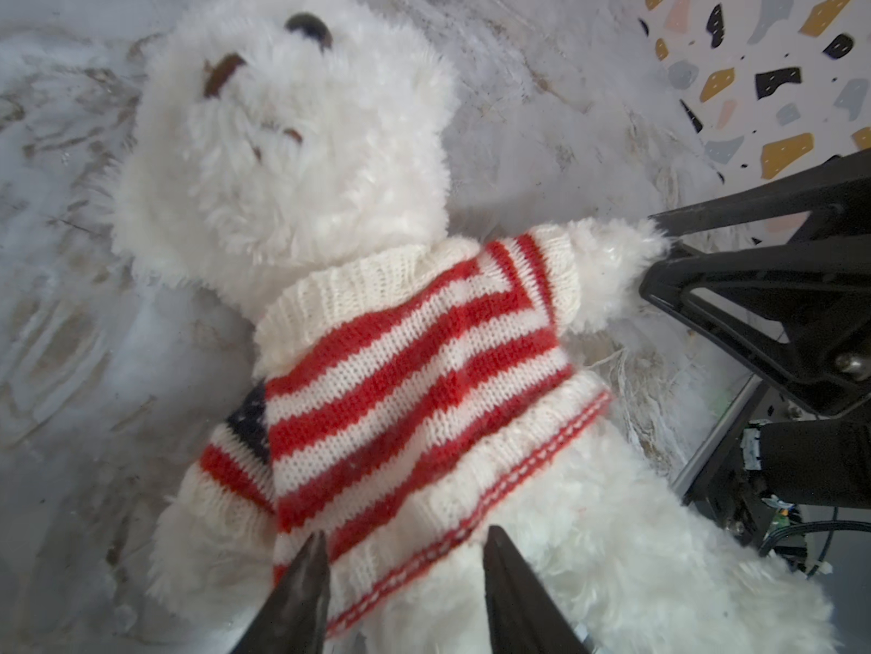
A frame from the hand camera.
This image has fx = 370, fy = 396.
If this image were a map with north pointing down, which of the teddy bear or the black bead eye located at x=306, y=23 would lie further north?
a) the black bead eye
b) the teddy bear

b)

Plotting raw top-origin pixel (x, y) centers on a standard y-up chart, which point sits nearer the chart's top, the black bead eye or the teddy bear?
a) the black bead eye
b) the teddy bear

b)

